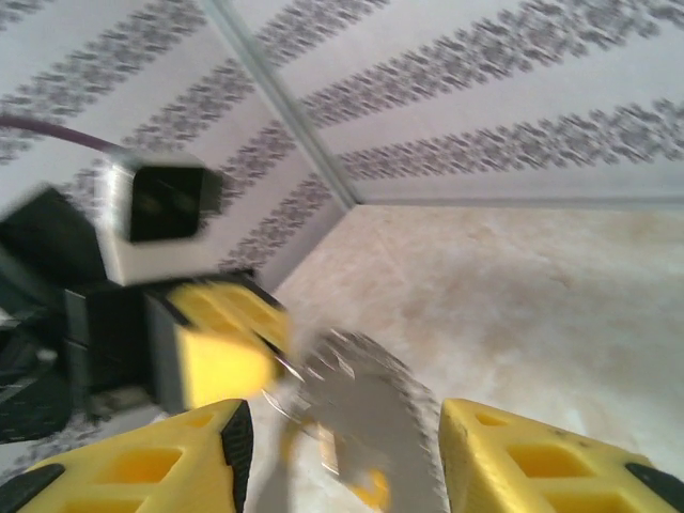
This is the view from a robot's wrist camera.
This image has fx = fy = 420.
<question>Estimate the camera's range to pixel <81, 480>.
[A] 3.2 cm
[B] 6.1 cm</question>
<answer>B</answer>
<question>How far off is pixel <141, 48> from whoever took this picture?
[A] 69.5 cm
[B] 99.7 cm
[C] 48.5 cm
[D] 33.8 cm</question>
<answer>A</answer>
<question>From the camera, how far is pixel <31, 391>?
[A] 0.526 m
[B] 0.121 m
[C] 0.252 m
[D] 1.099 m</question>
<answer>C</answer>
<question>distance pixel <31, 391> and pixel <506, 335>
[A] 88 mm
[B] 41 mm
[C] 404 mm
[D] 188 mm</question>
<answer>C</answer>
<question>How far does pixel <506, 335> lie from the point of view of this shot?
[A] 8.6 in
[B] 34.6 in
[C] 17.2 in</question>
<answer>C</answer>
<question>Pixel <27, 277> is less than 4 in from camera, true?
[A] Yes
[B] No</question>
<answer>B</answer>
